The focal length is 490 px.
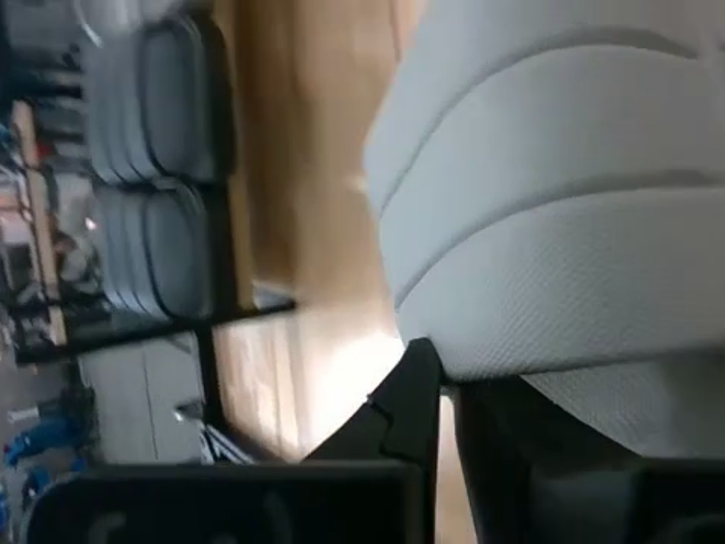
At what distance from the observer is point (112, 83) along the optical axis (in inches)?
13.27

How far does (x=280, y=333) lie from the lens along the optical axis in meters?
0.414

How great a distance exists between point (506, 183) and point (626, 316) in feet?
0.109

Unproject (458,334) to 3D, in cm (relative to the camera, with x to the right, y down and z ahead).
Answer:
(1.9, 1.2, 9.5)

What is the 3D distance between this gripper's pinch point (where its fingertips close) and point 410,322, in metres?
0.012

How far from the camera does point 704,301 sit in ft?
0.263

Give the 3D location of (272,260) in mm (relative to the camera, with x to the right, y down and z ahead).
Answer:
(-72, -9, 406)

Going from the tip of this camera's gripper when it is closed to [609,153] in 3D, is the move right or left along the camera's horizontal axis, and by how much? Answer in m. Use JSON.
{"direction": "right", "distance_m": 0.027}

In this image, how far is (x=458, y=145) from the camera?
106 mm

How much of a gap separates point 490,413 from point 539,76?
0.066 meters

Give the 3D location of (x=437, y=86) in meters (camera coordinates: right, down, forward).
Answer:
(0.017, -0.043, 0.113)

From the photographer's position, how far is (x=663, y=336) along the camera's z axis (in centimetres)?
7.9

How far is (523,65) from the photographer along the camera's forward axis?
97 millimetres

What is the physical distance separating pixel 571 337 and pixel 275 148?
33.0 cm

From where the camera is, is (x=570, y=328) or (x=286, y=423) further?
(x=286, y=423)

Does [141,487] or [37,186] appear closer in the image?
[141,487]

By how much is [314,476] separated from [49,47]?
362.0 centimetres

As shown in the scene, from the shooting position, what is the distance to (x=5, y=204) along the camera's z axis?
2.729 meters

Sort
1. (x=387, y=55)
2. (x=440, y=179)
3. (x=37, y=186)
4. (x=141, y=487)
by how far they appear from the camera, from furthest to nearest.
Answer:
(x=37, y=186) → (x=387, y=55) → (x=440, y=179) → (x=141, y=487)

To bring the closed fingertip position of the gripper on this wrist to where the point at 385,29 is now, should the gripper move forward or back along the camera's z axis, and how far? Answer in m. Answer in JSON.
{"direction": "forward", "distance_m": 0.152}

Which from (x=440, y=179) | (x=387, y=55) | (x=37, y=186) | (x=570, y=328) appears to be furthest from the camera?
(x=37, y=186)

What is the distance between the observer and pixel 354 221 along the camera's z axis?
30.7 centimetres

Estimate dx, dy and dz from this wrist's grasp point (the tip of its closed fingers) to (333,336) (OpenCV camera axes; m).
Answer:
(-0.038, 0.025, 0.237)

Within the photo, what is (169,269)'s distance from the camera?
1.143 ft

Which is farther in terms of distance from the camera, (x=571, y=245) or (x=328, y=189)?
(x=328, y=189)

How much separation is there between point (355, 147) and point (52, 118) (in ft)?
10.512

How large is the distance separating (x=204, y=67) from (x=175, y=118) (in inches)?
1.50
